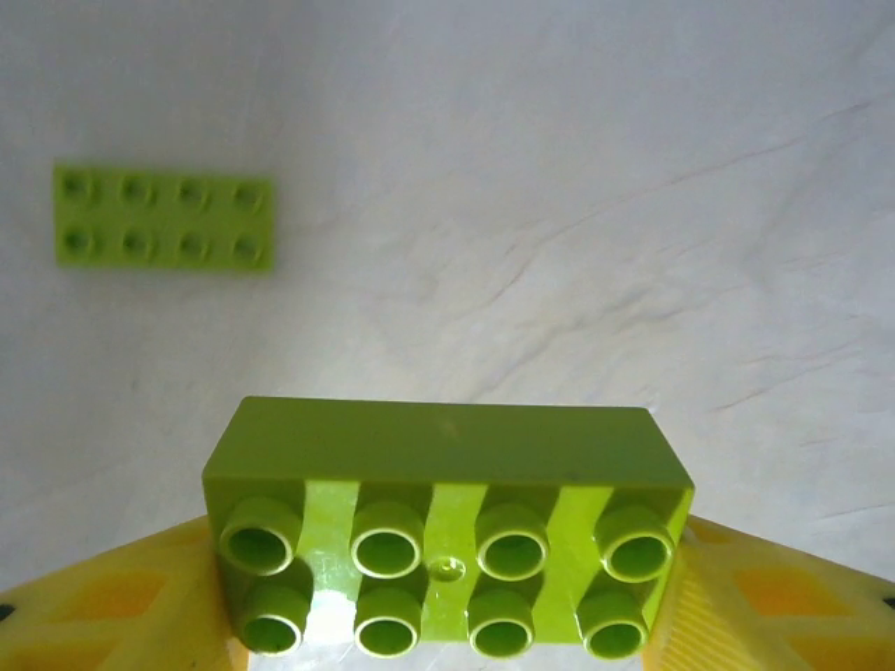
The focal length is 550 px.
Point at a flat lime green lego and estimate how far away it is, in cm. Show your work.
Pixel: (164, 220)
Edges: (161, 269), (165, 171)
Size in pixels = √((165 − 161)² + (269 − 171)²) = 98 px
Physical size ≈ 3.0 cm
Distance = focal length × physical size ÷ size in pixels = 550 × 3.0 ÷ 98 = 16.8 cm
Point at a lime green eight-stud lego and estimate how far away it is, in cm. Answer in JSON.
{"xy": [448, 538], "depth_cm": 7.6}
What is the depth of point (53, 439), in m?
0.18
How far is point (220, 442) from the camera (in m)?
0.08
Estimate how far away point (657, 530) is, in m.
0.07
